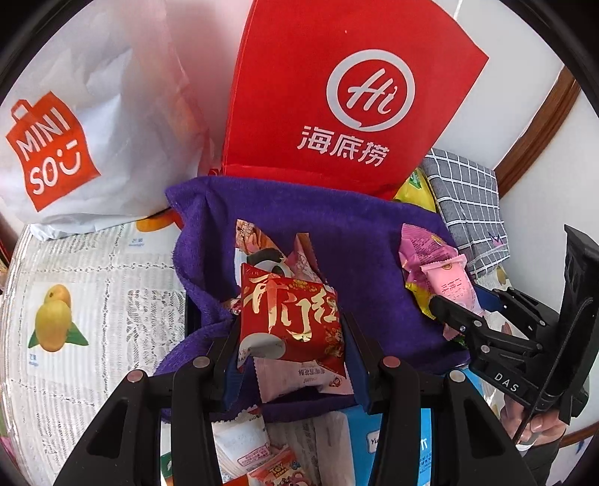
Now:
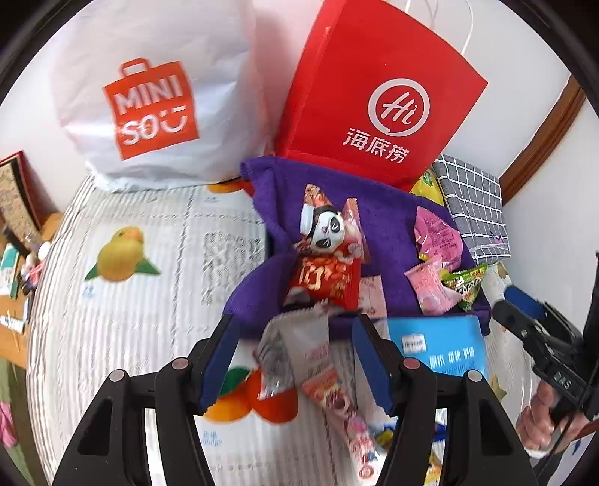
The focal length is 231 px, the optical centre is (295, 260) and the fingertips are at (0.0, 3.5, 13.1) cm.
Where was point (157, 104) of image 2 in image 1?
[51, 144]
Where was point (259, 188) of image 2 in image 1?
[186, 224]
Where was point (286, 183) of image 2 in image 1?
[225, 209]
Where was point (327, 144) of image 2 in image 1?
[275, 151]
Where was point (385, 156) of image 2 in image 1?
[357, 158]
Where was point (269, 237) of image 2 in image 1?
[189, 303]
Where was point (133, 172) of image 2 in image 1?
[55, 219]
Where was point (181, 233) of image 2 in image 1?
[104, 293]
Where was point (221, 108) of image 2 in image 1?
[113, 133]
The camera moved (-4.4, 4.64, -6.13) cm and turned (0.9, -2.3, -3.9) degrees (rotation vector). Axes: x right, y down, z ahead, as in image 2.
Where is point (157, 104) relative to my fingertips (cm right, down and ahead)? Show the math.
Same point in image 1: (51, 144)
Lens distortion: too large to triangulate
Depth: about 14.5 cm
Right of the camera: about -12.5 cm
Down from the camera: about -14.1 cm
Offset = (right, down, depth) - fingertips = (-12.5, -14.1, 14.5) - (0.0, 3.5, 13.1) = (-12.5, -17.6, 1.4) cm
Is that point where the fingertips would close? no
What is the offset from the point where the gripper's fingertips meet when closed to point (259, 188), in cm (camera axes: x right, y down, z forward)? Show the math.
Same point in image 1: (186, 224)
Lens distortion: too large to triangulate
Depth: about 24.0 cm
Right of the camera: about -3.9 cm
Down from the camera: about -7.7 cm
Offset = (right, down, depth) - fingertips = (-3.9, -7.7, 24.0) - (0.0, 3.5, 13.1) = (-3.9, -11.2, 10.9) cm
Is that point where the fingertips would close? no
